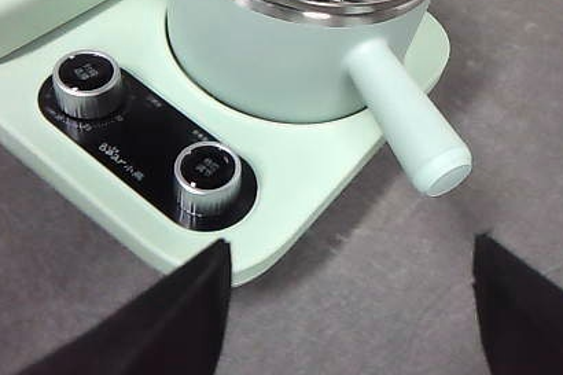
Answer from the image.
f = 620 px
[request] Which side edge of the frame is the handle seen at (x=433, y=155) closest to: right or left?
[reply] right
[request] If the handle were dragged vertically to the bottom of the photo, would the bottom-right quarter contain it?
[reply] yes
